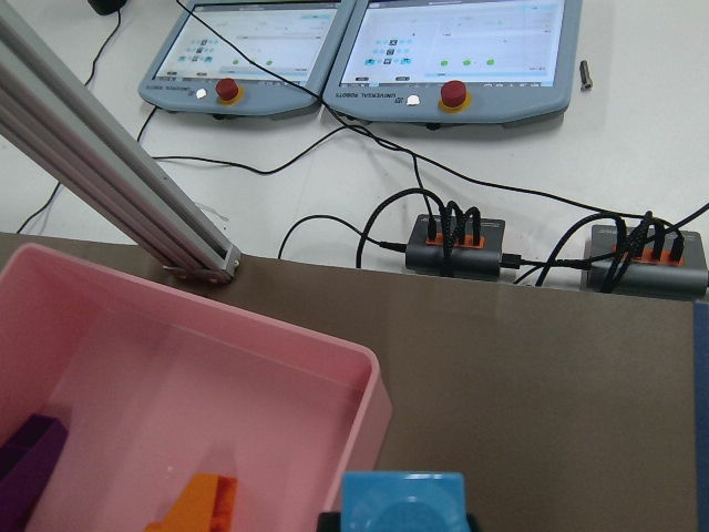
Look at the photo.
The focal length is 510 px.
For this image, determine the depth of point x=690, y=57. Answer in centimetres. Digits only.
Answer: 58.5
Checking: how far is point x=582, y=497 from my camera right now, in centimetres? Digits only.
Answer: 32.9
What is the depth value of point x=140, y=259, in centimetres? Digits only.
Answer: 51.1
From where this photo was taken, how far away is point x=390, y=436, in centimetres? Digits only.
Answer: 37.5
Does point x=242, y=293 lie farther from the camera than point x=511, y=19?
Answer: no
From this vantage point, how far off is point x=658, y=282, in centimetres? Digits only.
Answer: 44.8
